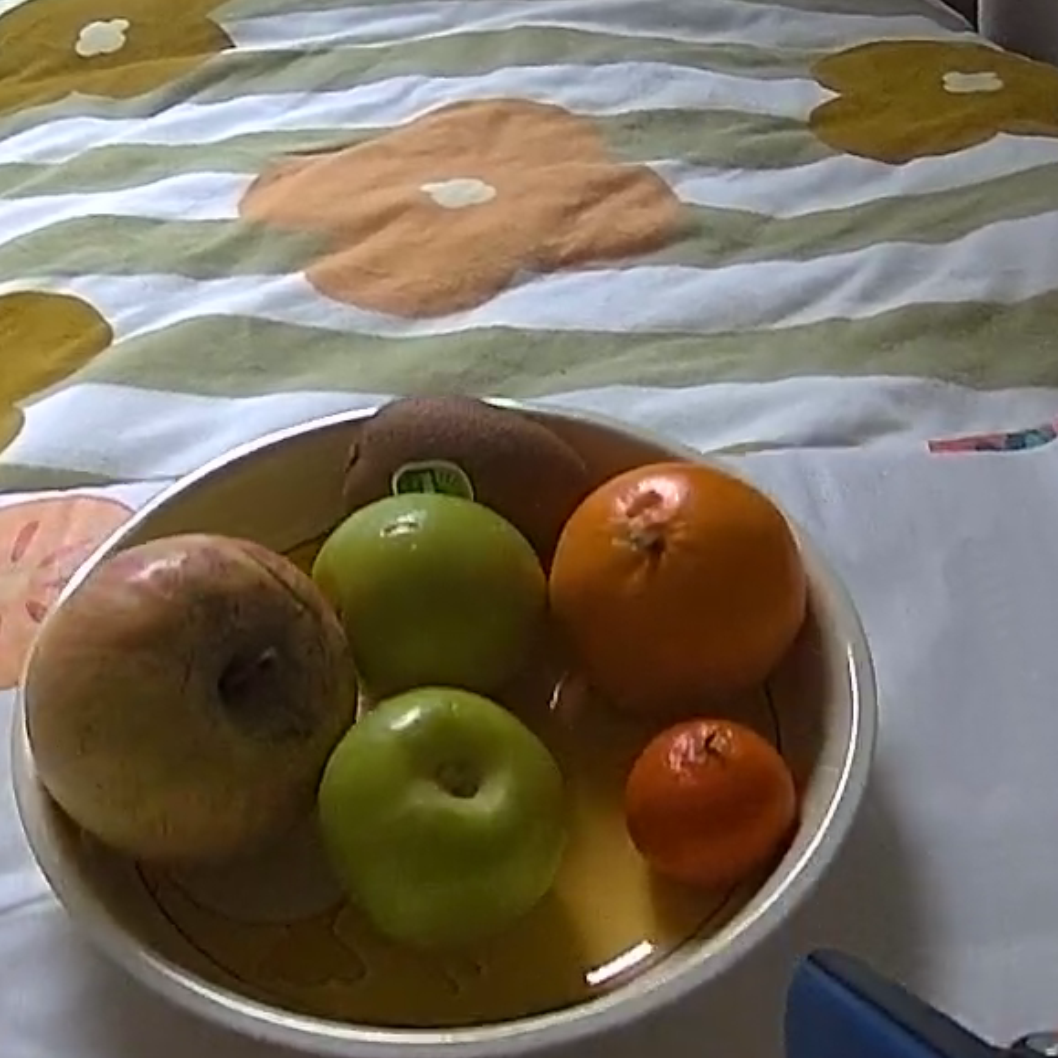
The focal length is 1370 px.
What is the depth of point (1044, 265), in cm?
72.3
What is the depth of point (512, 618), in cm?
31.2
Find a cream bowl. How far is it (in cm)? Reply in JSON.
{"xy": [852, 693], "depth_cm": 29.4}
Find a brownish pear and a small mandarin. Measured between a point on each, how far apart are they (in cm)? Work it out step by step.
Brownish pear: pixel (194, 702), depth ≈ 27.4 cm
Small mandarin: pixel (709, 799), depth ≈ 28.0 cm
Offset across the image ≈ 10.9 cm
Depth offset = 28.0 - 27.4 = 0.6 cm
Distance = √(offset across the image² + depth offset²) = √(10.9² + 0.6²) = 10.9 cm
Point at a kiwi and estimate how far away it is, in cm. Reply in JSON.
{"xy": [465, 454], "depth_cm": 34.6}
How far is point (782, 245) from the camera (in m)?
0.811
